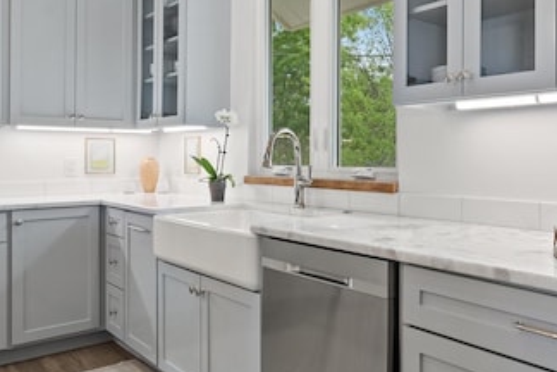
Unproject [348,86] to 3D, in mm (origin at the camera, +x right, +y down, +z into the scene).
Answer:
(354, -499, 2710)

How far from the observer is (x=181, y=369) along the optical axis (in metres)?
2.54

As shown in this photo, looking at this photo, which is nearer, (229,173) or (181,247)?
(181,247)

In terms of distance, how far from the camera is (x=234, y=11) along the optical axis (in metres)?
3.33

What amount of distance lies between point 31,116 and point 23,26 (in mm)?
548

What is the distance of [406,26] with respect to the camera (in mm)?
1906

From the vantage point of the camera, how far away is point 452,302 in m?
1.37

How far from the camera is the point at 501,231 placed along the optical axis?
1819 mm

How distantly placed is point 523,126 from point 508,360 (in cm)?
94

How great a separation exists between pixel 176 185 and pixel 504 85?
271 centimetres

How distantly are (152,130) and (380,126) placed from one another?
5.84 feet

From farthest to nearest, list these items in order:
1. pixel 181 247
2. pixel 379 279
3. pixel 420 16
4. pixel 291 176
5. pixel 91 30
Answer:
1. pixel 91 30
2. pixel 291 176
3. pixel 181 247
4. pixel 420 16
5. pixel 379 279

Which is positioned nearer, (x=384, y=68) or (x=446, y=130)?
(x=446, y=130)

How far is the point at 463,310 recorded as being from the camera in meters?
1.35

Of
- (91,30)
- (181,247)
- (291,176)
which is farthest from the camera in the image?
(91,30)

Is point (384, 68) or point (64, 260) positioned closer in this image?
point (384, 68)

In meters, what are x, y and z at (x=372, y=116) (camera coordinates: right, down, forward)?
(0.45, -0.33, 2.58)

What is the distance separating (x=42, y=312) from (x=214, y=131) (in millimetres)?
1453

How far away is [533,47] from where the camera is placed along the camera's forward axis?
60.6 inches

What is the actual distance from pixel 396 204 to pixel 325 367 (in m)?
0.87

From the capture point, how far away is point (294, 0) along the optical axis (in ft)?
9.88

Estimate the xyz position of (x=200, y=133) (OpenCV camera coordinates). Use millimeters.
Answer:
(-510, -350, 3604)

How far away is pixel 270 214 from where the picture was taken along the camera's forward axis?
2.67 meters
